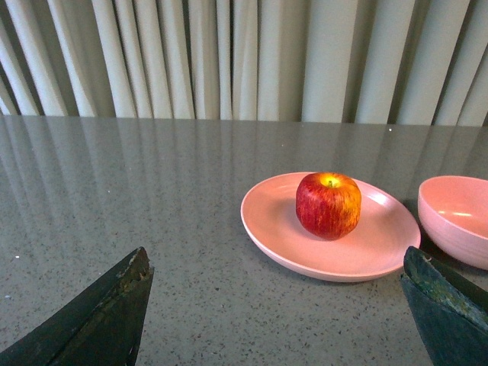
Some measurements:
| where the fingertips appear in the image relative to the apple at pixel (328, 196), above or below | below |
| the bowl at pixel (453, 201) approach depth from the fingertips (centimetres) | 23.5 |
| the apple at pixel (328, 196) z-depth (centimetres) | 30.6 |
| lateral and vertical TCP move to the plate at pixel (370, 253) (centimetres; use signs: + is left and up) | [-12.4, -15.0] |
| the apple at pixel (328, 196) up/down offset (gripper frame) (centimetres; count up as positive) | -9.2 |
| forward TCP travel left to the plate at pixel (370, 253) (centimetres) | 16.4 |
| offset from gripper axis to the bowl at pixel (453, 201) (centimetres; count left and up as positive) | [-25.0, -13.2] |
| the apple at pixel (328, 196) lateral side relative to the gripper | right |
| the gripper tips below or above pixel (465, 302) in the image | above |
